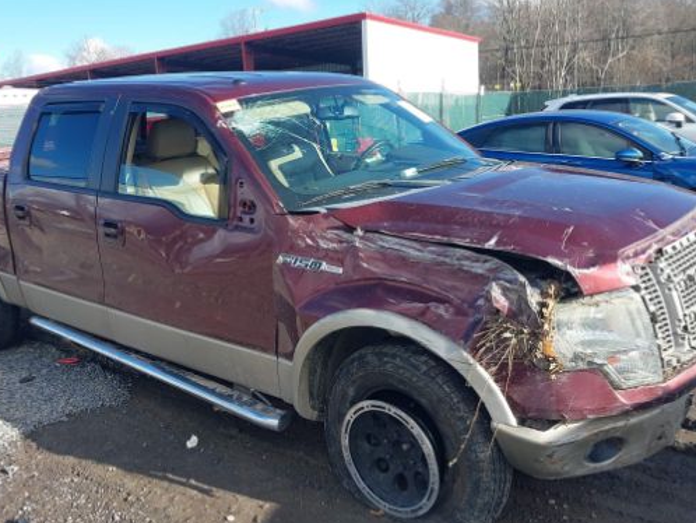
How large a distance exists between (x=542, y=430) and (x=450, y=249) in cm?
78

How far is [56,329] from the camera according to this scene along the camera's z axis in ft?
15.9

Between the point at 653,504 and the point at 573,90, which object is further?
the point at 573,90

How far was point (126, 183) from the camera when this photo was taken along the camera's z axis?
13.4ft

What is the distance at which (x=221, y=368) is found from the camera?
3752 millimetres

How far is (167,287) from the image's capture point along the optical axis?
12.7ft

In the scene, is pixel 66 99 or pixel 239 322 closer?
pixel 239 322

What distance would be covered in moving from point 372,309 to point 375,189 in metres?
0.82

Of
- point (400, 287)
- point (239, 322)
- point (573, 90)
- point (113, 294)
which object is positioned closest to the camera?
point (400, 287)

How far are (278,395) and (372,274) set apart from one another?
928 mm

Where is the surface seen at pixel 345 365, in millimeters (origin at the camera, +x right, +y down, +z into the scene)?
(-10, 478, 3224)

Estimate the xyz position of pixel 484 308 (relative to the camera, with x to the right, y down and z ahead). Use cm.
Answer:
(52, 18, 271)

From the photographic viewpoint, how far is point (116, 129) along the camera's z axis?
4182 mm

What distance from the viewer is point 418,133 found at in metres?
4.32

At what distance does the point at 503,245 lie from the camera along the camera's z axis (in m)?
2.79

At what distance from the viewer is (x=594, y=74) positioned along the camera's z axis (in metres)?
51.2

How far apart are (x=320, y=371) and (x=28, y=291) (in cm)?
270

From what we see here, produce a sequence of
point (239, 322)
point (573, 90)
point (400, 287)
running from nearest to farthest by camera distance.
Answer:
point (400, 287), point (239, 322), point (573, 90)

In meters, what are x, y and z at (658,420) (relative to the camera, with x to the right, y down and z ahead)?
(1.24, 0.63, 2.86)

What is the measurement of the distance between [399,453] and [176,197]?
1843 millimetres

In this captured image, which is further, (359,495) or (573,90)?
(573,90)

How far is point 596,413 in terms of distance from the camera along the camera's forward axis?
270 cm

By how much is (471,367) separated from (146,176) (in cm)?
229
